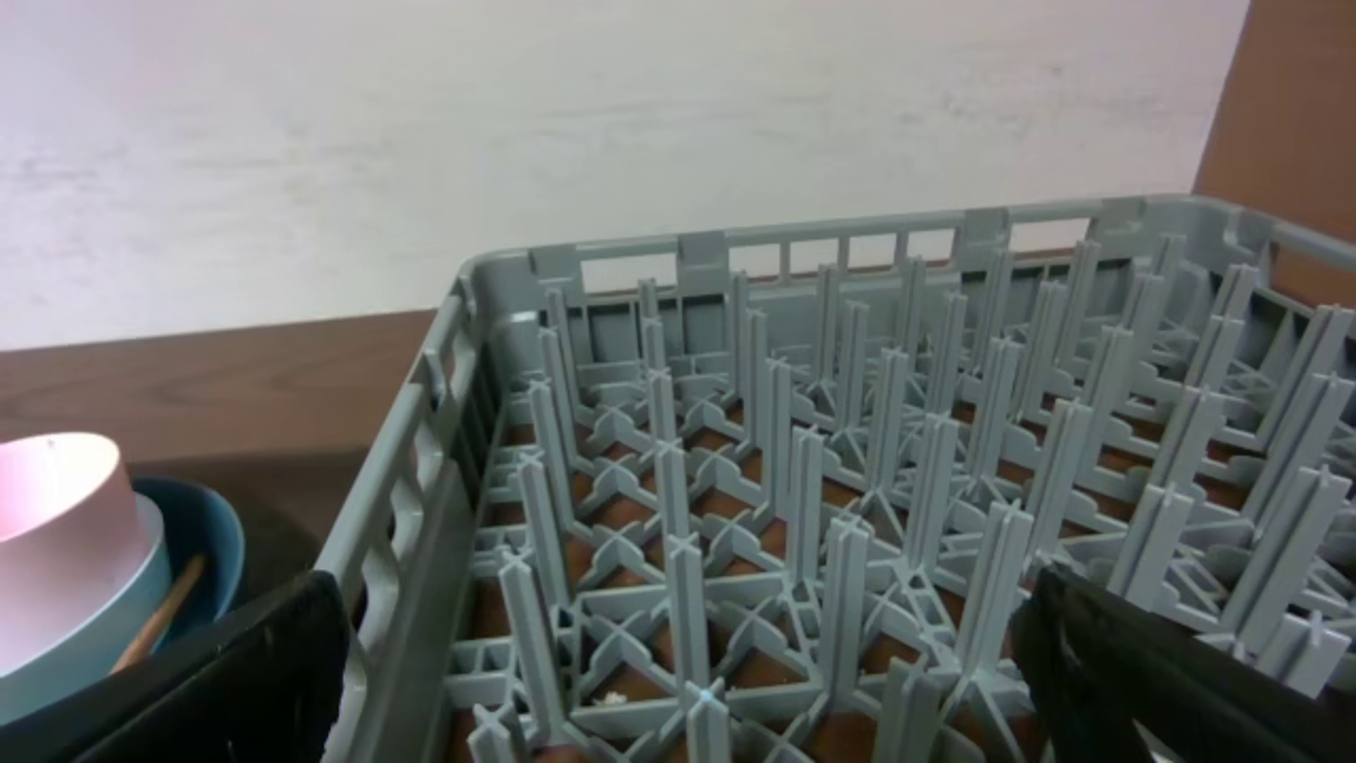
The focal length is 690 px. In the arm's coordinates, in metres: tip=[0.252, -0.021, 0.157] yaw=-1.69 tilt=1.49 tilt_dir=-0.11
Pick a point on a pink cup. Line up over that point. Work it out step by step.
Pink cup: at (73, 533)
Where the gripper would land: below the picture
Offset right in the picture: about -0.228 m
Offset up in the picture: about 0.124 m
Picture right, in the arm's axes = (cos(yaw), sin(yaw)) = (cos(-1.69), sin(-1.69)) = (-0.119, -0.993)
Picture up, in the arm's axes = (-sin(yaw), cos(yaw)) = (0.993, -0.119)
Move = offset right * picture right + offset up * picture up = -0.228 * (-0.119, -0.993) + 0.124 * (0.993, -0.119) = (0.150, 0.212) m
Goal = tip + move = (0.252, -0.021) + (0.150, 0.212) = (0.402, 0.191) m
Distance to move = sqrt(0.150^2 + 0.212^2) = 0.260 m
Lined up before moving (within 0.02 m)? 0.260 >= 0.02, so no
